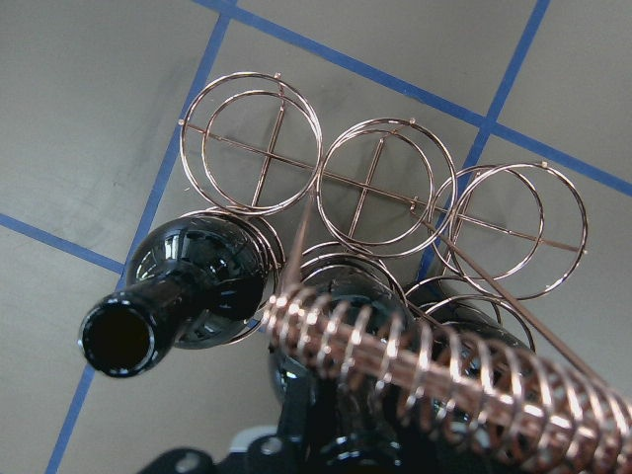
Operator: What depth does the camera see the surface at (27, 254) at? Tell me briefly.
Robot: 40.3 cm from the camera.
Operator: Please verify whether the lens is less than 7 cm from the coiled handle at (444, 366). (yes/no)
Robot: No
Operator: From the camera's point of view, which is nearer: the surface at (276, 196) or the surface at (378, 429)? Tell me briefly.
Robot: The surface at (378, 429).
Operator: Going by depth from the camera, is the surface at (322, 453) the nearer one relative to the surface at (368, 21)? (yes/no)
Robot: Yes
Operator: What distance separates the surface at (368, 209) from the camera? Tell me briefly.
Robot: 39.5 cm, roughly.
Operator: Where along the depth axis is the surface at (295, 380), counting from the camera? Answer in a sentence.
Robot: I'd say 15.3 cm.
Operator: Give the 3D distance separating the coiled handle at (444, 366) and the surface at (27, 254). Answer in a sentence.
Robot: It's about 41.9 cm.
